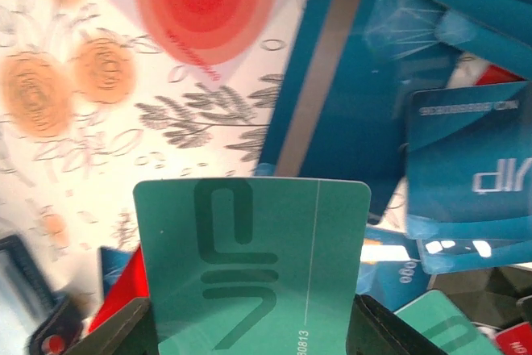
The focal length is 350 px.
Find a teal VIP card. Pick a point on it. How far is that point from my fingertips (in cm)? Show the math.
Where the fingertips would meet: pixel (256, 314), depth: about 9.5 cm
Teal VIP card: pixel (253, 240), depth: about 8.4 cm
Ahead = object depth - fingertip depth = 8.4 - 9.5 = -1.1 cm
Right of the fingertips: about -0.1 cm
Down from the fingertips: about -2.2 cm
Straight-line distance = sqrt(ahead^2 + right^2 + down^2) = sqrt((-1.1)^2 + (-0.1)^2 + (-2.2)^2) = 2.5 cm
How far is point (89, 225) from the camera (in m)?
0.176
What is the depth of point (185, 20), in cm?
13.0
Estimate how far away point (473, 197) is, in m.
0.121
